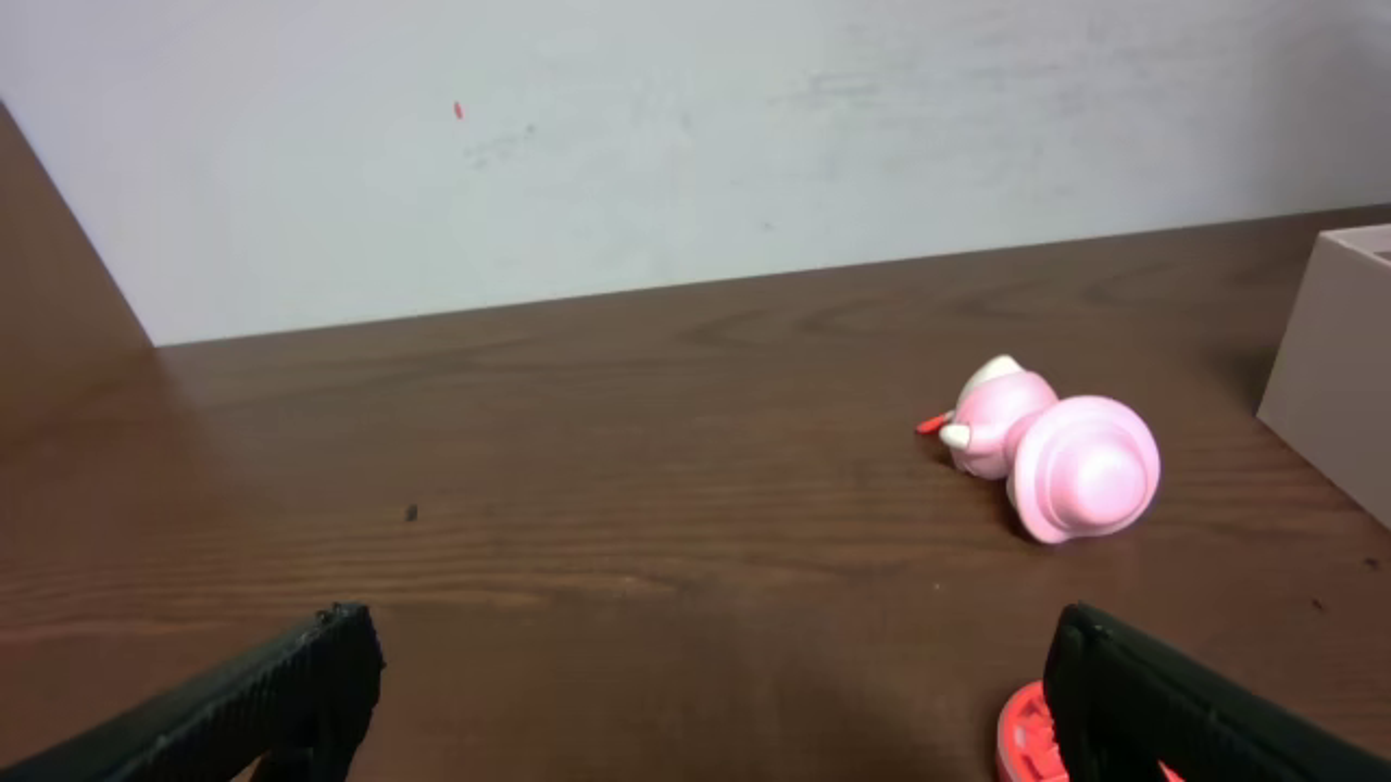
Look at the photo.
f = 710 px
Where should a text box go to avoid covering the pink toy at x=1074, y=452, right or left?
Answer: Left
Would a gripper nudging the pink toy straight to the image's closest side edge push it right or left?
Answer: Right
